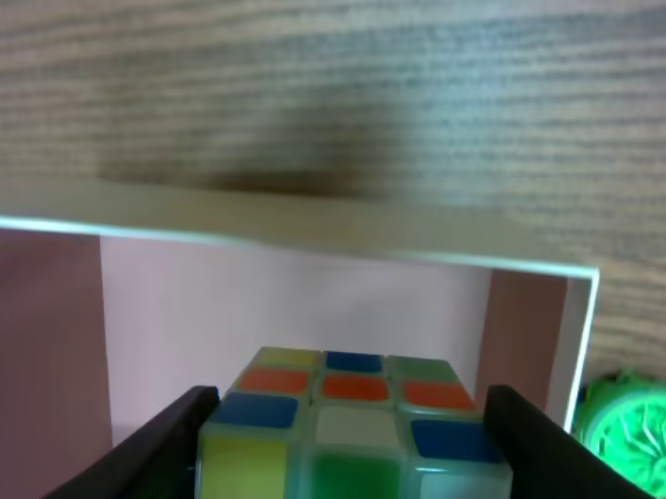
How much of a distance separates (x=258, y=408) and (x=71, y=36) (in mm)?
200

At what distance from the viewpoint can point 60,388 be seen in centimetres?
19.3

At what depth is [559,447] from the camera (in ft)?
0.215

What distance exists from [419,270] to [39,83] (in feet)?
0.644

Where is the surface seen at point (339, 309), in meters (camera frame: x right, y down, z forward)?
(0.003, 0.029, 0.218)

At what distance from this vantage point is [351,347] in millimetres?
221

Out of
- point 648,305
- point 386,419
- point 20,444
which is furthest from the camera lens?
point 648,305

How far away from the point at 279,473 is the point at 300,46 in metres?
0.171

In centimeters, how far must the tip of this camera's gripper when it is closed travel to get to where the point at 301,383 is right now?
1.1

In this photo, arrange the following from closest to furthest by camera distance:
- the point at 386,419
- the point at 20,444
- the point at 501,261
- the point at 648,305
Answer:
the point at 386,419 < the point at 501,261 < the point at 20,444 < the point at 648,305

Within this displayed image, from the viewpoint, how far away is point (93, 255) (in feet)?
0.699

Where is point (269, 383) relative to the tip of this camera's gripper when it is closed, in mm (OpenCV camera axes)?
(-16, -6, 2)

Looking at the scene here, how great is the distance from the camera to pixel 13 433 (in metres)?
0.168

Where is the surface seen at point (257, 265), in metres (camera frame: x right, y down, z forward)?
(-0.036, 0.008, 0.217)

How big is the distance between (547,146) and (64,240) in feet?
0.683

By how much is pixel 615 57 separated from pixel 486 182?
0.234 feet

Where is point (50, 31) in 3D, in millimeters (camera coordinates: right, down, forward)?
(-127, -98, 204)

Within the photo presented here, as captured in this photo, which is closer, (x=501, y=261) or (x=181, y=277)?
(x=501, y=261)

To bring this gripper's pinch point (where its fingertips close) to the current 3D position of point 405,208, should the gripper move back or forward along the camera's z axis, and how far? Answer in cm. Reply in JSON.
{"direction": "forward", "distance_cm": 10.6}

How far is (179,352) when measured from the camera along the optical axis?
23.2 centimetres

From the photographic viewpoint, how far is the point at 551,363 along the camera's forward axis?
0.130m

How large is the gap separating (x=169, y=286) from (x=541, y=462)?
19.4 centimetres

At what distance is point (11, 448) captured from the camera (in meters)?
0.168

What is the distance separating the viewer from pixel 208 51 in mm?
198

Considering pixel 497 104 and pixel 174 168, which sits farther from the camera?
pixel 174 168

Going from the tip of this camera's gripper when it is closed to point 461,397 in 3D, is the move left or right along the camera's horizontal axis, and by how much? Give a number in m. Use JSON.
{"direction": "right", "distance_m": 0.026}

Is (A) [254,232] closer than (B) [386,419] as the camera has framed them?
No
